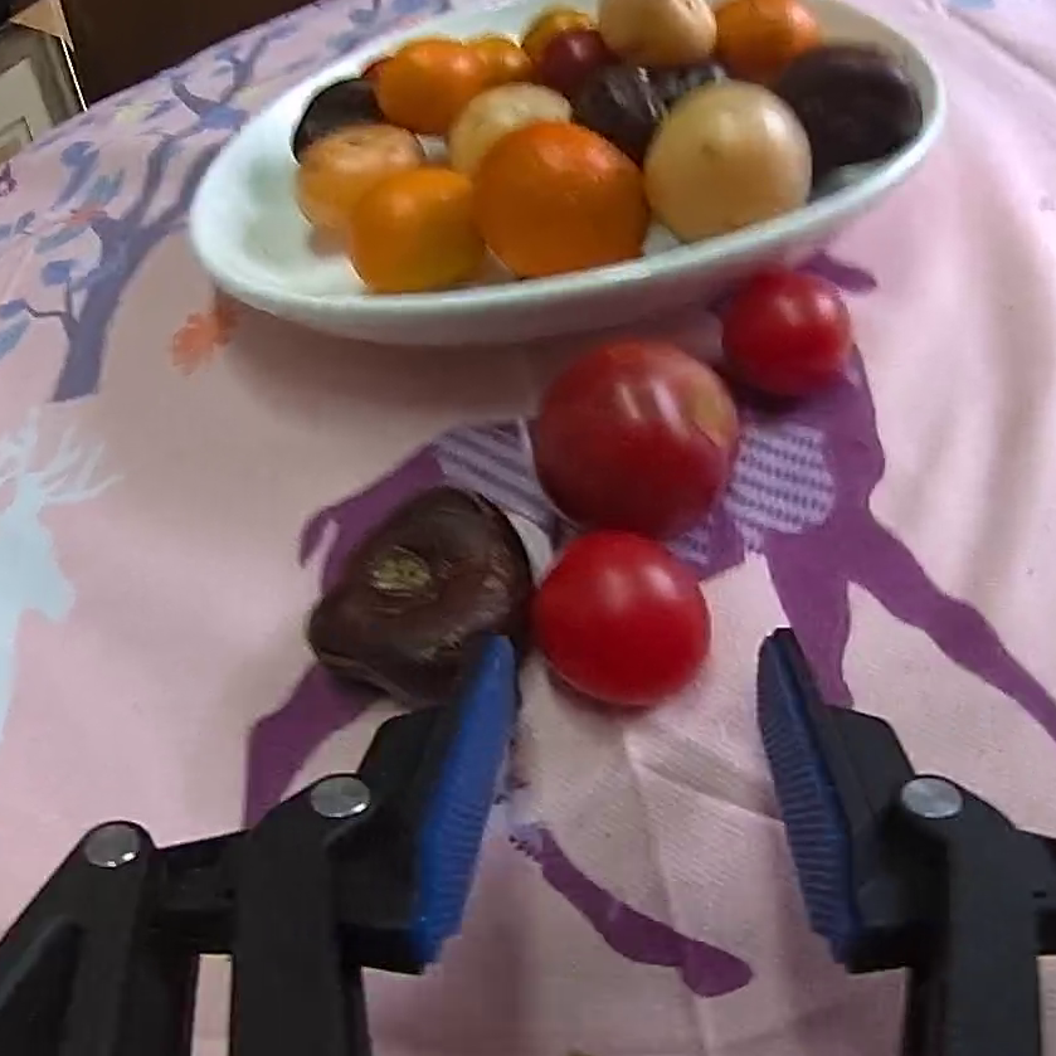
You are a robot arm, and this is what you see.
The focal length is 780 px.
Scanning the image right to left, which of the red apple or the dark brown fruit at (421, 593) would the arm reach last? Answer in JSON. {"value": "the dark brown fruit"}
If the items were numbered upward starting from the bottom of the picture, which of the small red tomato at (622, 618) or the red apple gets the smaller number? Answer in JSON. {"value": "the small red tomato"}
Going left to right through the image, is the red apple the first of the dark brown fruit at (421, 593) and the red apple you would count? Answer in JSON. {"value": "no"}
